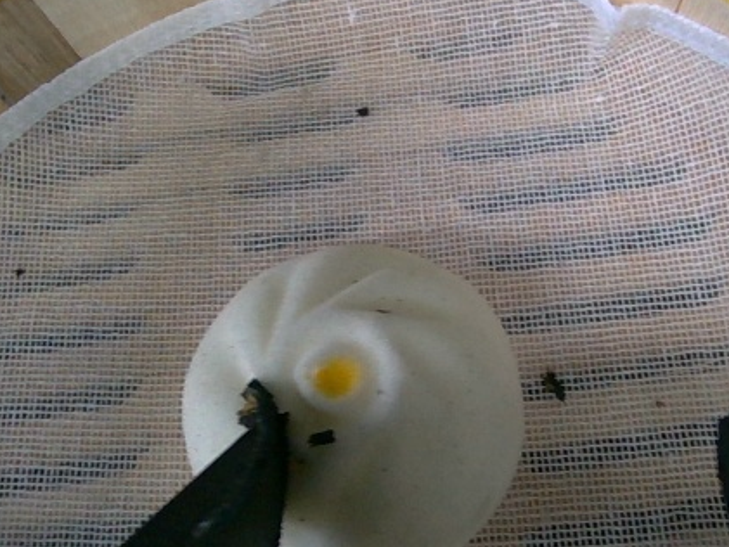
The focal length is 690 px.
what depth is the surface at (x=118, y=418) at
139 millimetres
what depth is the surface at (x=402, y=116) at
157 millimetres
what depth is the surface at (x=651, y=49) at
136 millimetres
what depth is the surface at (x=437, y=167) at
152 millimetres
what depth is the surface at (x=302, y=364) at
97 millimetres
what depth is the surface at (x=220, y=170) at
158 millimetres
